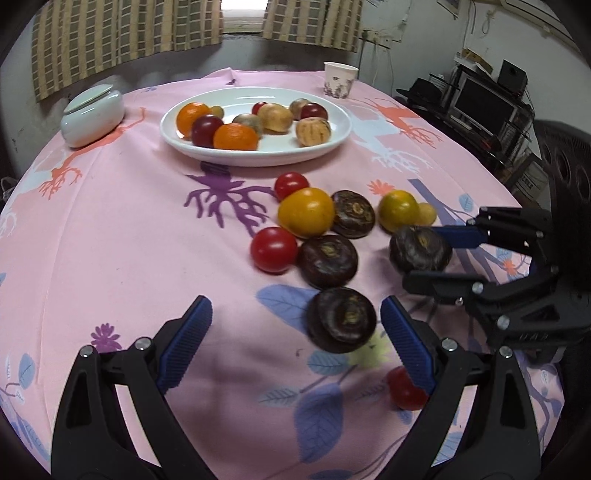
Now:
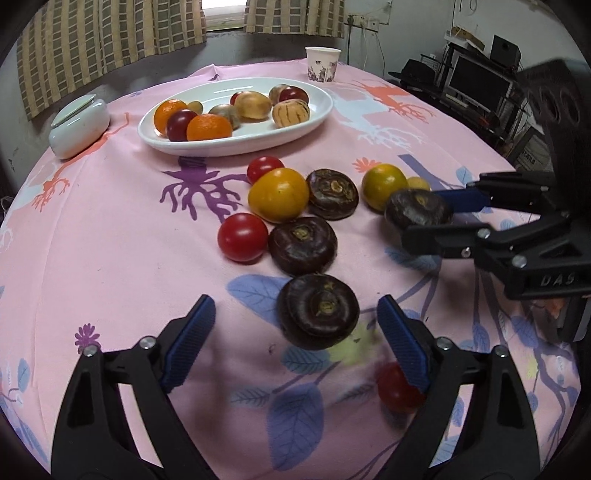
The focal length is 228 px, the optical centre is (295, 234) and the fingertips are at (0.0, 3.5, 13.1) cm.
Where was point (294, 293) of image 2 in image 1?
[325, 304]
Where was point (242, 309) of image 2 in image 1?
[270, 316]
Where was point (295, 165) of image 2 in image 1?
[318, 183]
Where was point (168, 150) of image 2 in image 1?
[192, 154]
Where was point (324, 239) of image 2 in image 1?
[348, 257]
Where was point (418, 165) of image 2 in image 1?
[426, 190]
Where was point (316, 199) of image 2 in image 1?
[339, 218]
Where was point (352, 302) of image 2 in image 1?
[371, 313]
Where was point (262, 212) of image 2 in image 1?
[291, 227]
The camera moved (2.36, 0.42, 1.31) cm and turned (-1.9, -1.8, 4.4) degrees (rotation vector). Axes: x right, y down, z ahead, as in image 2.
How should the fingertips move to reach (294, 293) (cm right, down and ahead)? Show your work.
Same point in image 1: (325, 304)
Lens distortion: small
Without the rotation = (325, 304) rotated by (1.9, 1.8, -4.4) degrees = (337, 293)
Parallax in x = 337 - 294 = 43 px
Pixels from centre = 337 - 295 = 42 px
Depth = (focal length · move right - pixels from centre · move ahead) / parallax = (228 · 2.36 - 42 · 1.31) / 43 = (538.08 - 55.02) / 43 = 483.06 / 43 = 11.2 cm
Right of the camera = (x - centre x) · depth / focal length = (294 - 295) · 11.2 / 228 = 0.0 cm
Down from the camera = (y - centre y) · depth / focal length = (293 - 234) · 11.2 / 228 = 2.9 cm
Offset = (right, down, depth) - fingertips = (0.0, 2.9, 11.2) - (0.0, 3.5, 13.1) = (0.0, -0.6, -1.9) cm
Between the fingers? yes
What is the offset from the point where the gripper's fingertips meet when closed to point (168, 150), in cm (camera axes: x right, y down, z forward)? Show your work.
Same point in image 1: (192, 154)
Lens distortion: too large to triangulate
Depth ≈ 18.0 cm
Right of the camera ≈ -12.1 cm
Down from the camera ≈ -8.0 cm
Offset = (right, down, depth) - fingertips = (-12.1, -8.0, 18.0) - (0.0, 3.5, 13.1) = (-12.1, -11.5, 4.9) cm
Between the fingers? no
